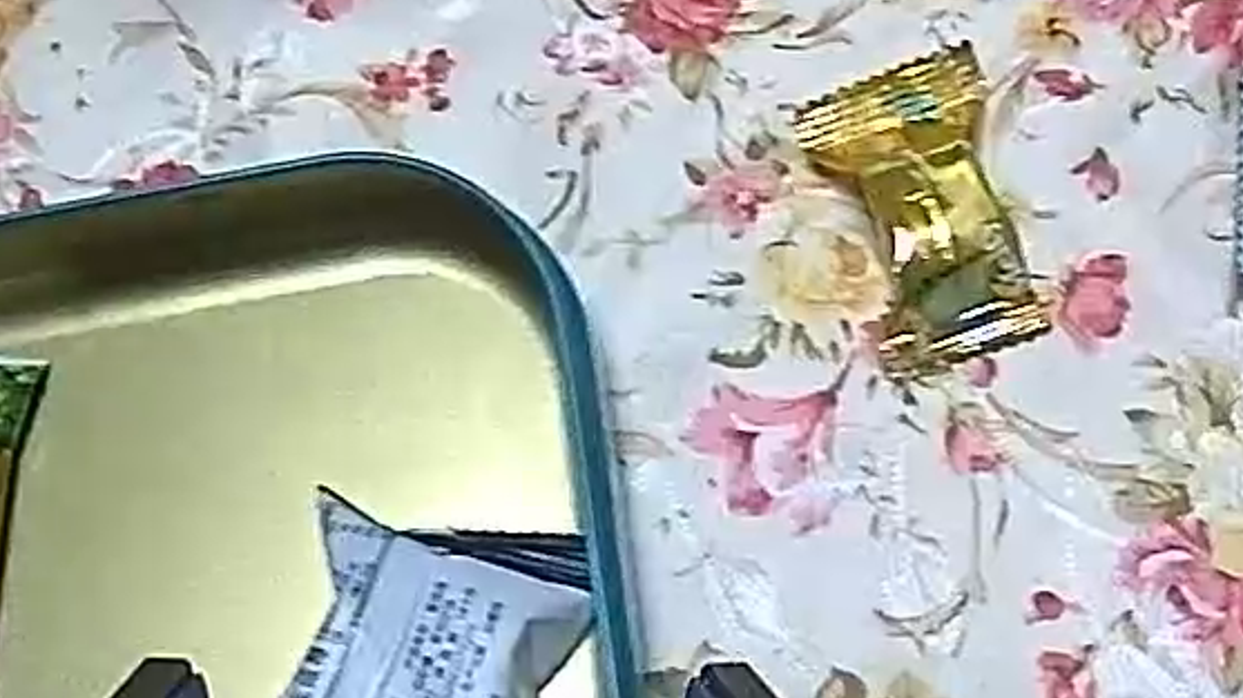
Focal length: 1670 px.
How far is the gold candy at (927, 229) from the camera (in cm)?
28.8
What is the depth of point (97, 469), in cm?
30.3
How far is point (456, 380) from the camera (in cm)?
29.1
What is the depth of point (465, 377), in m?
0.290
